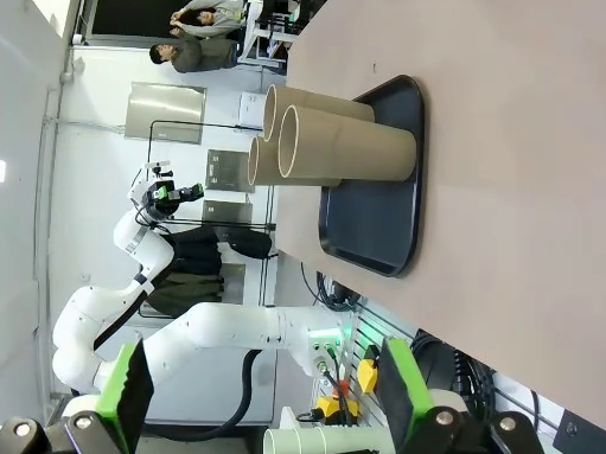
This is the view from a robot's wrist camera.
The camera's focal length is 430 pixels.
Q: Does the tan cup at 323,145 measure less than 0.1 m from side to side?
A: yes
Q: What would a ruler say the tan cup at 323,145 is, lengthwise?
A: Approximately 0.171 m.
Q: Which of these is closer to the viewer: the tan cup at 323,145 or the tray at 367,217?
A: That's the tan cup.
